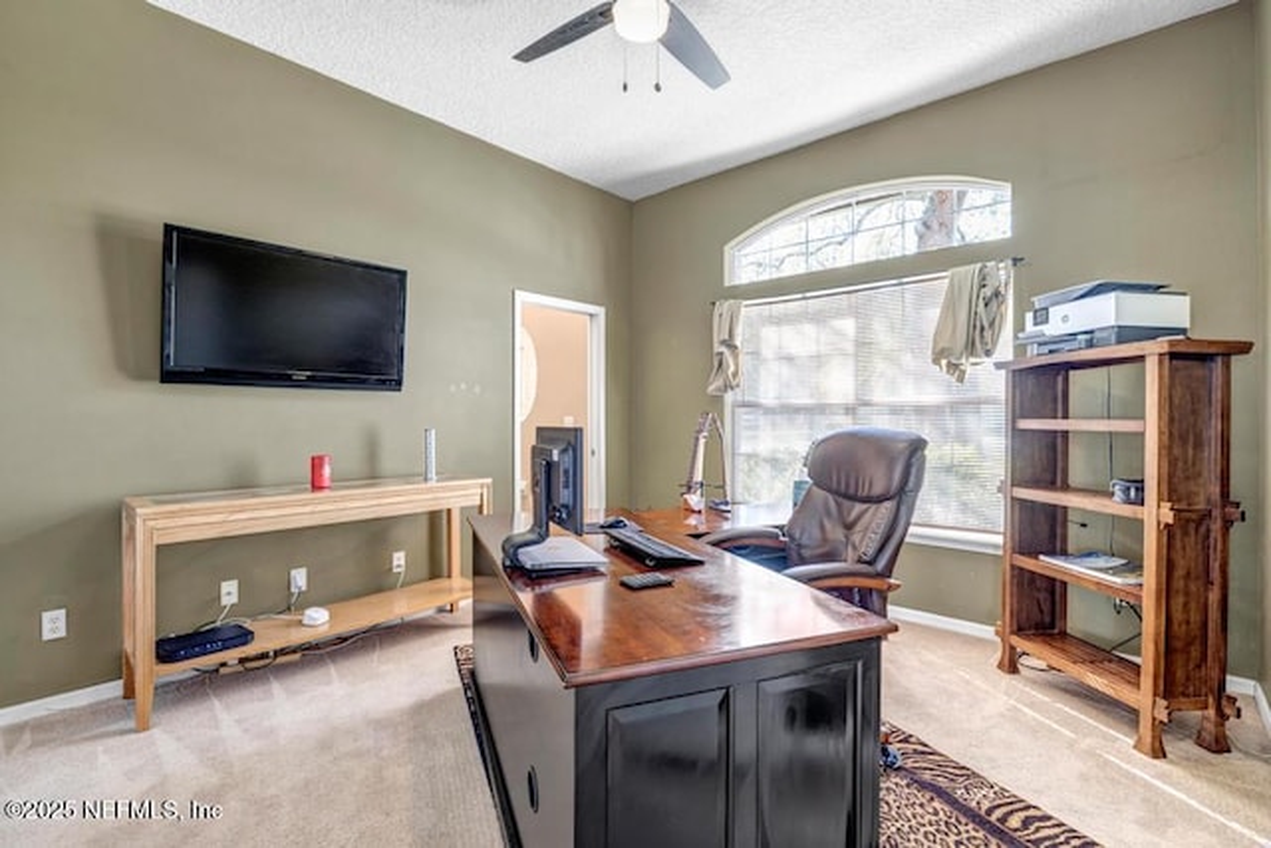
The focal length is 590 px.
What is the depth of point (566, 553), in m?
1.744
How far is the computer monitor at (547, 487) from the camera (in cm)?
170.1
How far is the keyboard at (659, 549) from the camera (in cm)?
190.8
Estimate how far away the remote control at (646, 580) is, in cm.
158.4
